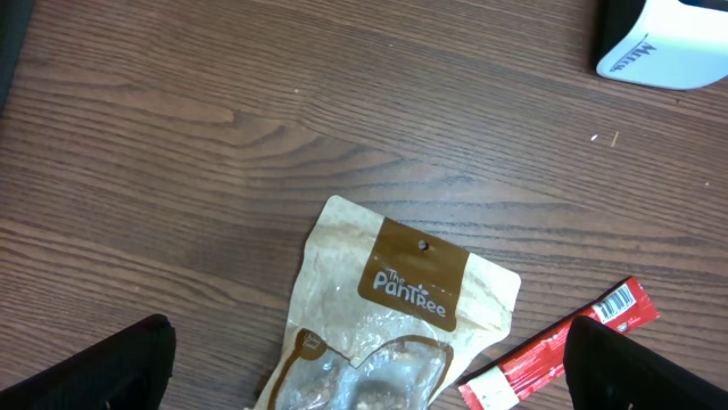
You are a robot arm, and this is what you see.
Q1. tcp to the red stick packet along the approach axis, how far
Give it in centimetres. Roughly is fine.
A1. Around 12 cm forward.

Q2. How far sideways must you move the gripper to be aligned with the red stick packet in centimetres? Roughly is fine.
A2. Probably 12 cm to the right.

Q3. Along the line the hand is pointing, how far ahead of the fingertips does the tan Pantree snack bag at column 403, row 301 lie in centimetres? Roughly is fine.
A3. 12 cm in the pointing direction.

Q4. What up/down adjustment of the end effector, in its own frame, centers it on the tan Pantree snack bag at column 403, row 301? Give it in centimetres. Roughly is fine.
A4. You'd move 9 cm down.

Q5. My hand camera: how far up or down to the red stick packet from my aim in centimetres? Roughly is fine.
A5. Looks like 15 cm down.

